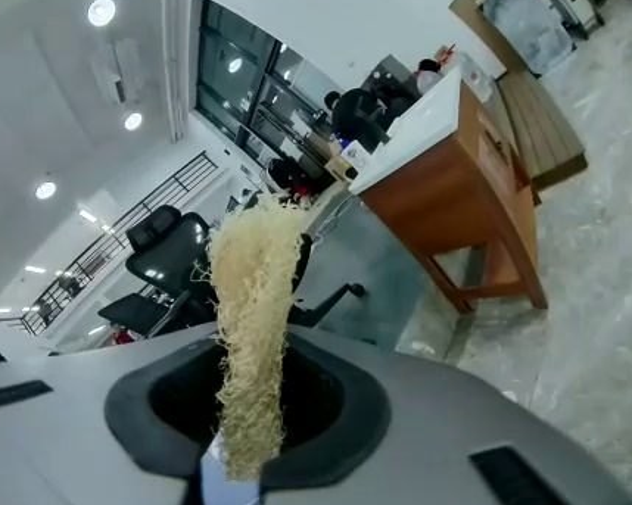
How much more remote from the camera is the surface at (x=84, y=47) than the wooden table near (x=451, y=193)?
2.6 feet
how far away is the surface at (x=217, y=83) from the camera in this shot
11.9 feet
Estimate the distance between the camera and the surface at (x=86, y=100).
7.0 feet
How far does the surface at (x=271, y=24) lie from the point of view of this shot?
6.7 feet
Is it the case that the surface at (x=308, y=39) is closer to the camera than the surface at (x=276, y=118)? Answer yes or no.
yes
